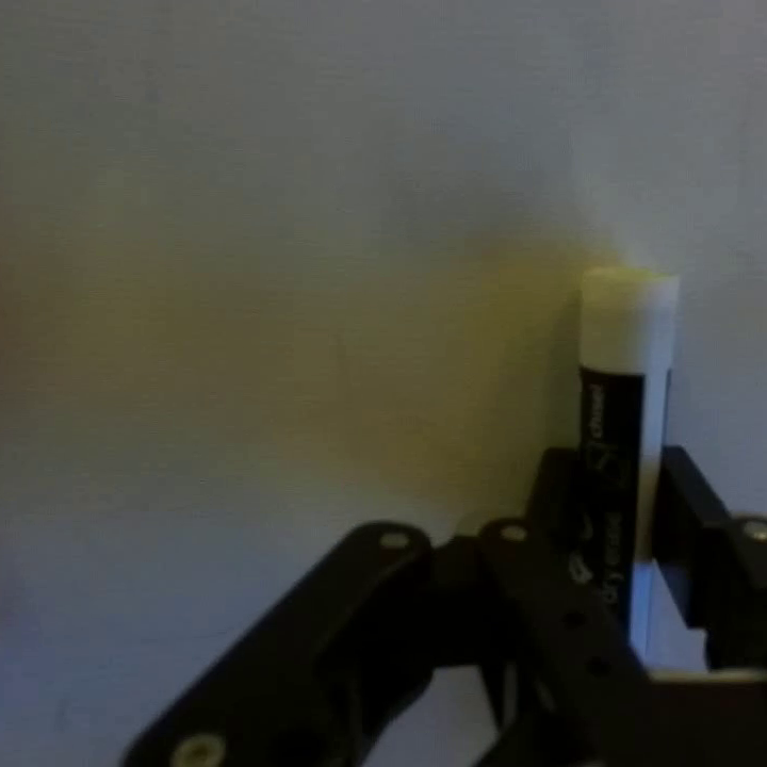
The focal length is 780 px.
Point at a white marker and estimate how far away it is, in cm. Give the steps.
Location: (627, 312)
Opposite edges: (580, 458), (659, 464)
Apparent size = √((659 - 580)² + (464 - 458)²) = 79 px
Real size ≈ 1.6 cm
Depth = focal length × real size / apparent size = 780 × 1.6 / 79 = 15.8 cm
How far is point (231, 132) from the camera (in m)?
0.144
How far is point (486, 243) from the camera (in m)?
0.154
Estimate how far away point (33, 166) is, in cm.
14.2
